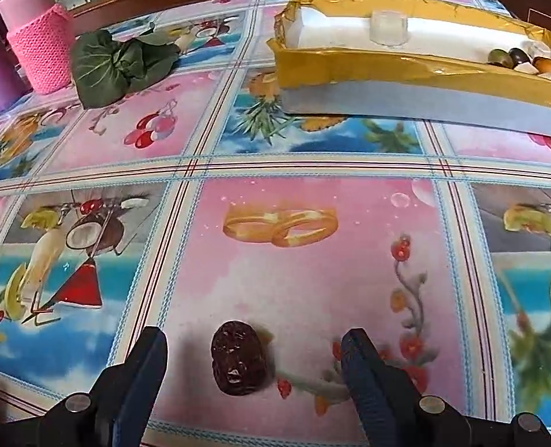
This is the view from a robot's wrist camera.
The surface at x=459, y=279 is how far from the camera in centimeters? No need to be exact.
14 cm
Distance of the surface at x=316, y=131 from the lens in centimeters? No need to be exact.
21 cm
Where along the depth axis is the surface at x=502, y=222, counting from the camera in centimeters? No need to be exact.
15 cm
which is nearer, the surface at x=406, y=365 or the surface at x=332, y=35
The surface at x=406, y=365
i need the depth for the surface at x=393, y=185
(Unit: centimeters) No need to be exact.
18 cm
